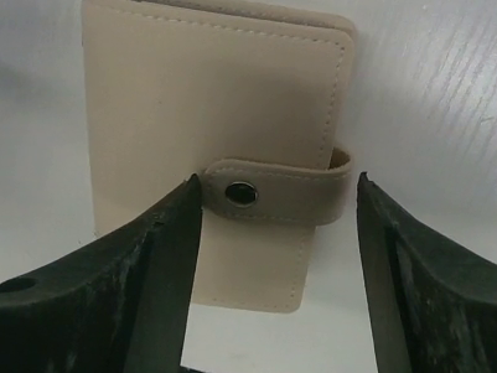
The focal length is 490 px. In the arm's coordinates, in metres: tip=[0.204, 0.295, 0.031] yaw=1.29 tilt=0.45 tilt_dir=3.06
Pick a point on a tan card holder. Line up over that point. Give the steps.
Tan card holder: pixel (222, 89)
Where the gripper would land: (278, 193)
Gap right in the image ≈ -0.016 m
Gap up in the image ≈ 0.033 m
Image right, in the arm's axes = (cos(yaw), sin(yaw)) = (cos(1.29), sin(1.29)) = (0.277, 0.961)
Image up, in the arm's axes = (-sin(yaw), cos(yaw)) = (-0.961, 0.277)
Move = gap right * image right + gap up * image up = -0.016 * (0.277, 0.961) + 0.033 * (-0.961, 0.277) = (-0.036, -0.006) m
New position = tip + move = (0.204, 0.295) + (-0.036, -0.006) = (0.168, 0.289) m
Length of the move = sqrt((-0.036)^2 + (-0.006)^2) = 0.036 m
Lined up before moving (within 0.02 m)? 0.036 >= 0.02, so no
